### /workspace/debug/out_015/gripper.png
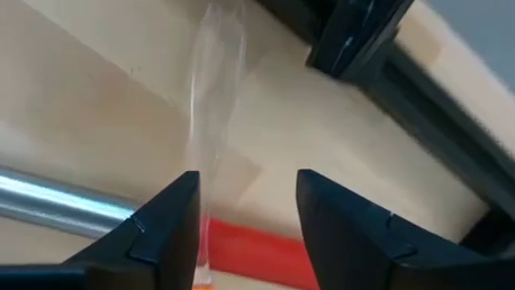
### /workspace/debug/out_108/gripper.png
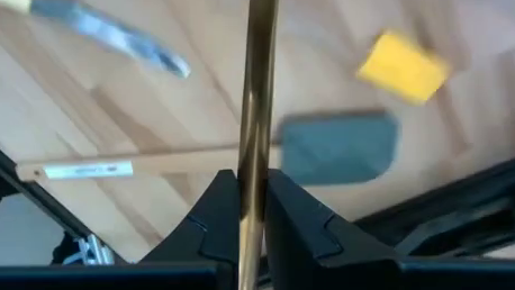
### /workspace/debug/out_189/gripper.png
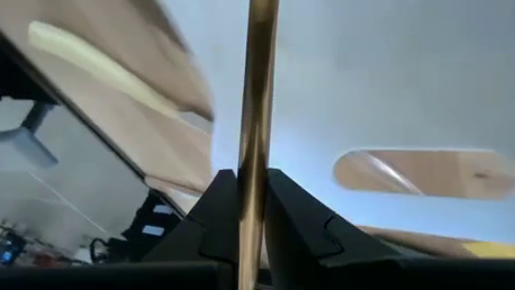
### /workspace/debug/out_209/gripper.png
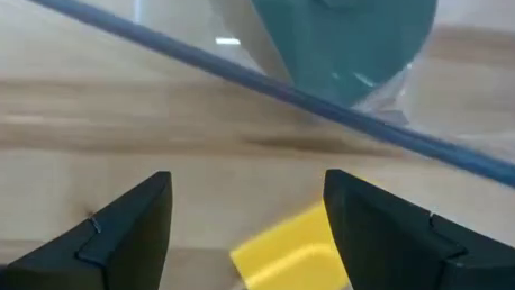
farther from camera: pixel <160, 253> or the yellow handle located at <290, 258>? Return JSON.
{"value": "yellow handle located at <290, 258>"}
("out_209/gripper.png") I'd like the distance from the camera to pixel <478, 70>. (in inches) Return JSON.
{"value_in": 5.8}
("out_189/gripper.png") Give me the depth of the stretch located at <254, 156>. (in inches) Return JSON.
{"value_in": 3.8}
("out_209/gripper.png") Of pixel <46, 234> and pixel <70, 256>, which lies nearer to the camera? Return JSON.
{"value": "pixel <70, 256>"}
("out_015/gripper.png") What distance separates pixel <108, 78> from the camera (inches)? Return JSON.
{"value_in": 5.4}
